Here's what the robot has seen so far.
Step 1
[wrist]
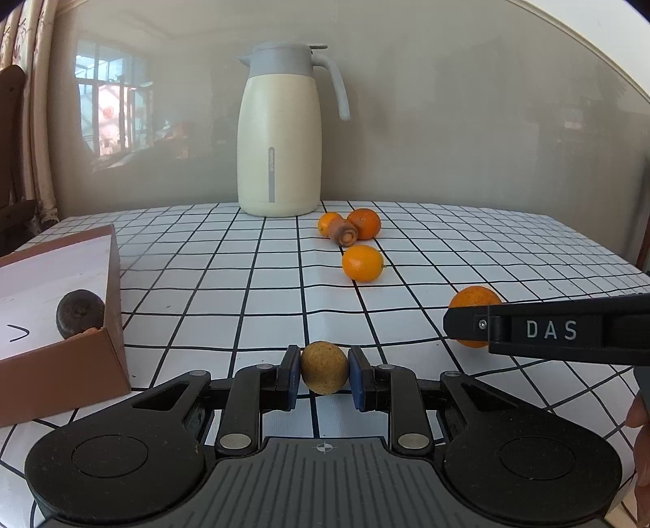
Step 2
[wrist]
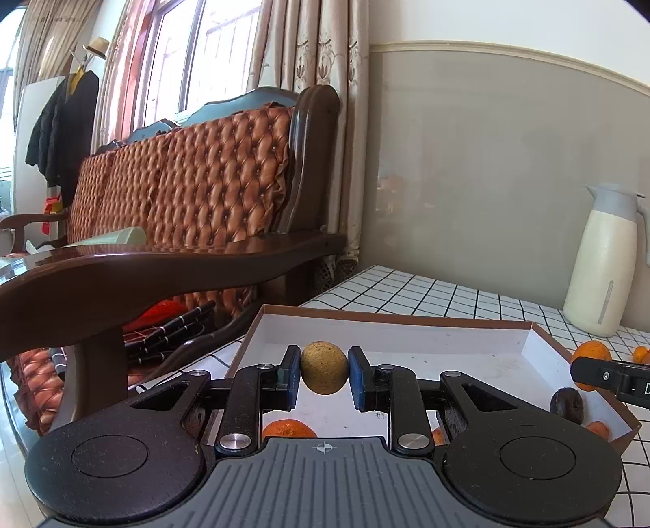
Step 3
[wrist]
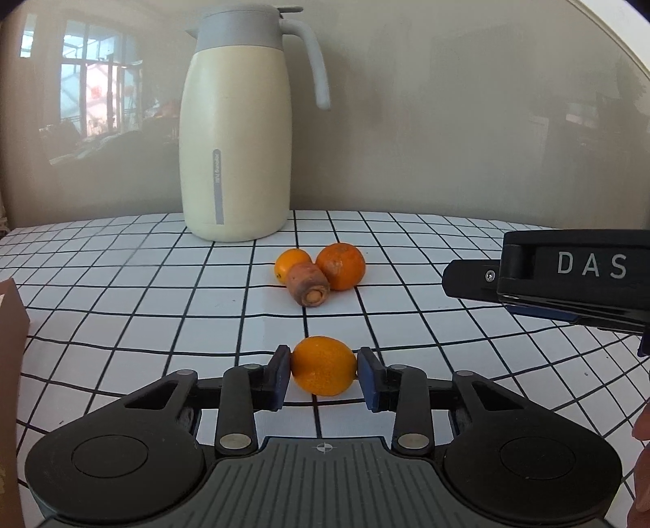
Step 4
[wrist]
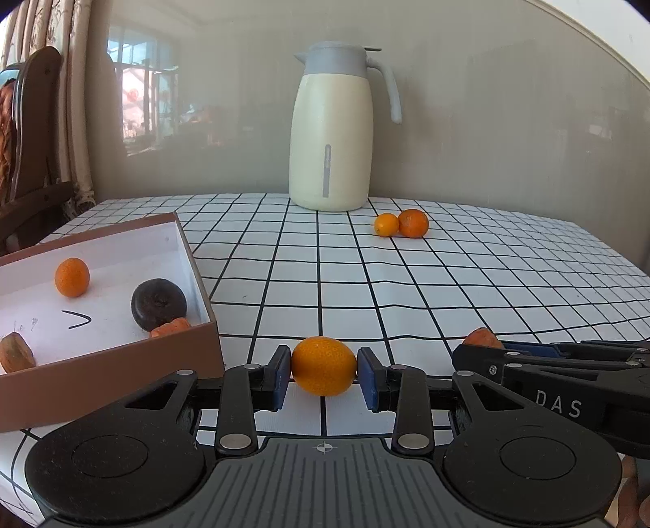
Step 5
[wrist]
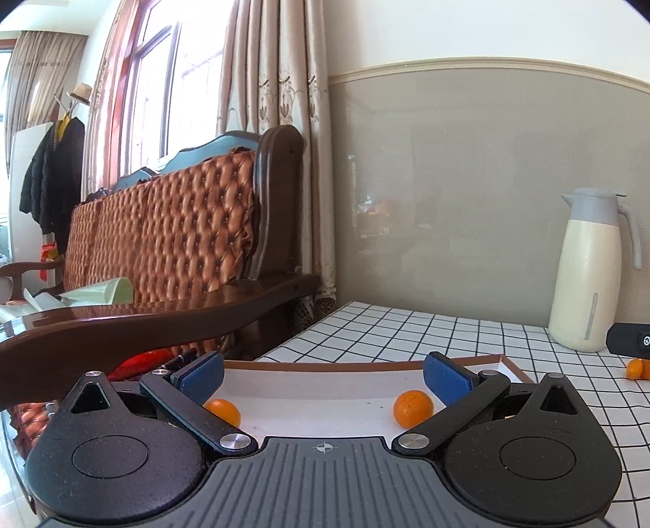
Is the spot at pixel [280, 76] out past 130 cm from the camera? nope
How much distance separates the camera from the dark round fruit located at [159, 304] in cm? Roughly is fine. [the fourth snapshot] I'd say 19 cm.
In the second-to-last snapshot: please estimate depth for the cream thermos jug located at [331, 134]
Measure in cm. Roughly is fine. Roughly 40 cm.
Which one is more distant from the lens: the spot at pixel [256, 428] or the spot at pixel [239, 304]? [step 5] The more distant is the spot at pixel [239, 304].
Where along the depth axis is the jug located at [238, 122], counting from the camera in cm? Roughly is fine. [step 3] 26 cm.
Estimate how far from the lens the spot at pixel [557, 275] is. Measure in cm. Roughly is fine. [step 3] I'd say 7 cm.
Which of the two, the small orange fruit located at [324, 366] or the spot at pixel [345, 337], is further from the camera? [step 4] That would be the spot at pixel [345, 337].
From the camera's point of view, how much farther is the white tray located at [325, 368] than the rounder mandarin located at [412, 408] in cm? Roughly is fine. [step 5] Approximately 6 cm.
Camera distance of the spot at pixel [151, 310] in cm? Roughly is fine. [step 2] About 54 cm.
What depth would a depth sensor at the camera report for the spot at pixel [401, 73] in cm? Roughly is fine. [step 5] About 56 cm from the camera.
